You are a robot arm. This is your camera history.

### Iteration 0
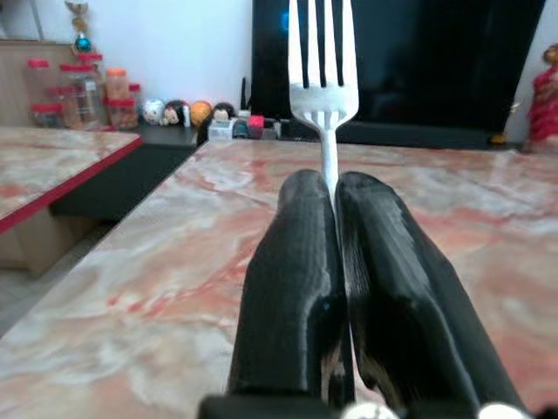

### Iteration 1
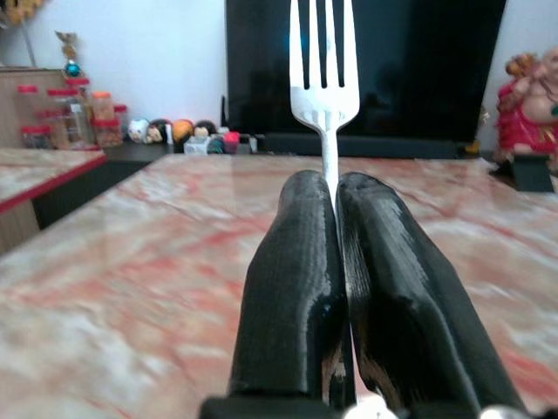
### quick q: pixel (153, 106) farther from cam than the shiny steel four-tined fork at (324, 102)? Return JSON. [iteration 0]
{"estimate": true}

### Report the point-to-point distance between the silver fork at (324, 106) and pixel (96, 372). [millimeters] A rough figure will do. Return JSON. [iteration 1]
{"estimate_mm": 261}

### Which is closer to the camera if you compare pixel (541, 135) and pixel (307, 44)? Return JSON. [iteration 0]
{"estimate": "pixel (307, 44)"}

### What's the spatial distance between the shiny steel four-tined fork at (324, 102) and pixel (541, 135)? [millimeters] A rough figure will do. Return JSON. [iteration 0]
{"estimate_mm": 1604}

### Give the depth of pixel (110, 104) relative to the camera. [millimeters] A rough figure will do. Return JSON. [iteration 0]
{"estimate_mm": 1445}

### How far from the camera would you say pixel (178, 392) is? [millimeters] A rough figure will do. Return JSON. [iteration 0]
{"estimate_mm": 225}

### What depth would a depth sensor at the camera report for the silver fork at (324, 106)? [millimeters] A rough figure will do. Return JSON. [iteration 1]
{"estimate_mm": 117}

